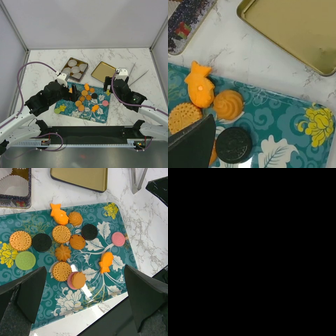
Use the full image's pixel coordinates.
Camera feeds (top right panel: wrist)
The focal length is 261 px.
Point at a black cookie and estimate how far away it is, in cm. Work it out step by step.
Pixel: (234, 144)
Opposite edges: (234, 127), (234, 163)
Apparent span = 163 - 127 = 36 px
Real span ≈ 4.4 cm
Distance = focal length * real span / apparent span = 261 * 4.4 / 36 = 31.9 cm
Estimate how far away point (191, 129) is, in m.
0.122
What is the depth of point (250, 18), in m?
0.380
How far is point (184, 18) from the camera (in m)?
0.362
